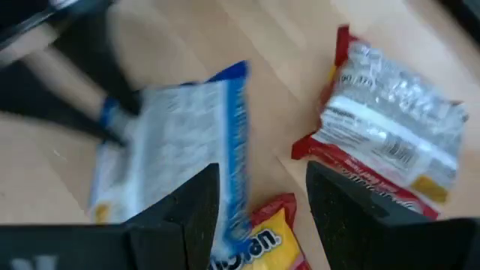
### To place a cup beside the red-and-white packet at pixel column 390, row 127 on the side away from the blue packet at pixel column 176, row 150, should it go right or left of the red-and-white packet at pixel column 390, row 127 in the image?
right

### Would a small rightward step of the gripper, as seen by the wrist camera, shrink its side-to-side gap to the blue packet at pixel column 176, row 150?
no

### For a narrow frame that holds only half the photo, left or right, which half should go in so the red-and-white packet at pixel column 390, row 127 is included?
right

